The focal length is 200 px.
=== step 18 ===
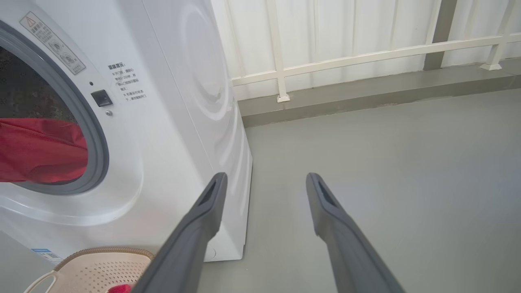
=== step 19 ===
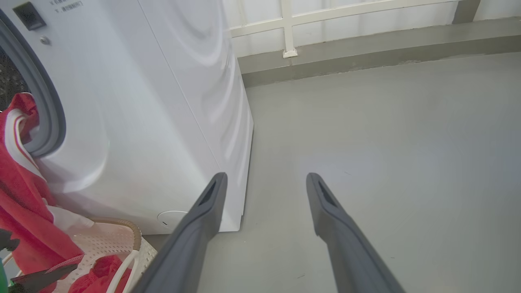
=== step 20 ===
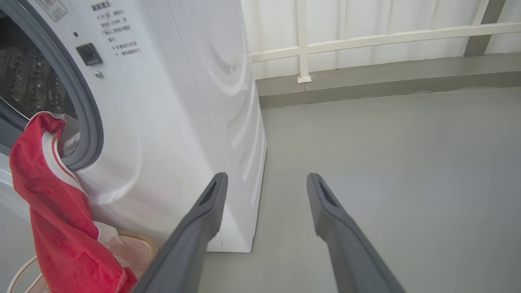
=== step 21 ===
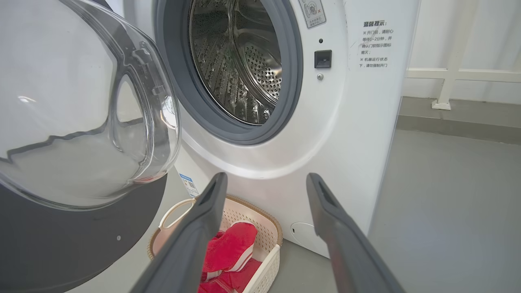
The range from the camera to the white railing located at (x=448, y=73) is 0.726m.
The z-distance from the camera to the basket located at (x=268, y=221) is 0.442m.
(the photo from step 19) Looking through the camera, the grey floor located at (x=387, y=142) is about 0.547m away.
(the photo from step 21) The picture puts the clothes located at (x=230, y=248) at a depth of 0.391m.
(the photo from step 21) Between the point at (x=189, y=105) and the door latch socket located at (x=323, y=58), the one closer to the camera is the door latch socket located at (x=323, y=58).
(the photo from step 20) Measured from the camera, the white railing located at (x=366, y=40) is 0.824m away.
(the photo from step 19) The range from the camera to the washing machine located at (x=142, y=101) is 0.211m.
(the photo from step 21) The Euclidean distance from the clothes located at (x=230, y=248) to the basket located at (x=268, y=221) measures 0.100m.
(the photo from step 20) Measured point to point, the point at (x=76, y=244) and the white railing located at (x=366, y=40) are 1.100m apart.
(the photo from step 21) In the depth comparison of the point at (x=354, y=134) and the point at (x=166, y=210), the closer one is the point at (x=354, y=134).
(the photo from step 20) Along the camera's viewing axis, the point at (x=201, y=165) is 0.272m out.
